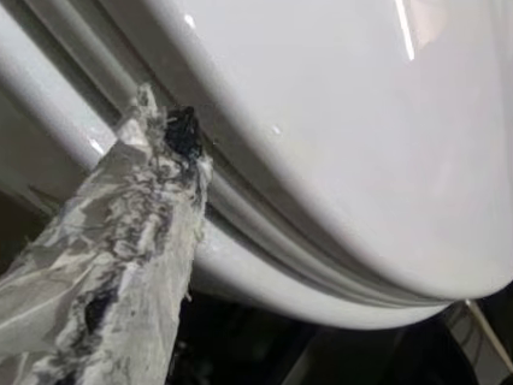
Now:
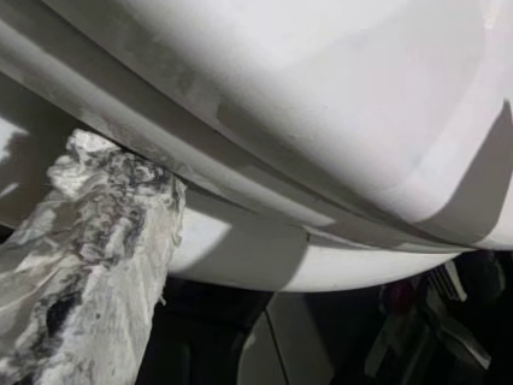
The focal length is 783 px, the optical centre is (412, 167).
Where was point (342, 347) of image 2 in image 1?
out of view
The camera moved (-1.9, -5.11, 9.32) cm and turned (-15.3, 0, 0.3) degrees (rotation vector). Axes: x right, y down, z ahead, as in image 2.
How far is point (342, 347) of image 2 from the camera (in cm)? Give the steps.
In image 1: out of view, so can't triangulate
Depth by eye ≈ 49.3 cm
